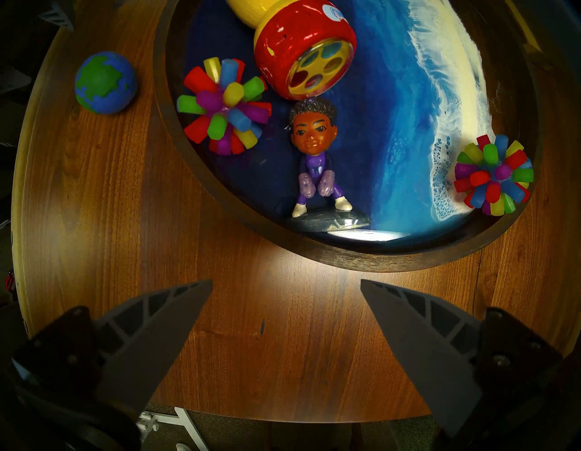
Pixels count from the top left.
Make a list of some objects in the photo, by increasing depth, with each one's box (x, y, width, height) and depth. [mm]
- red and yellow toy: [226, 0, 131, 100]; 129 mm
- colorful spiky ball: [177, 57, 95, 98]; 148 mm
- cartoon figurine: [289, 97, 64, 121]; 160 mm
- blue green globe ball: [75, 51, 63, 63]; 161 mm
- round blue resin tray: [154, 0, 387, 271]; 198 mm

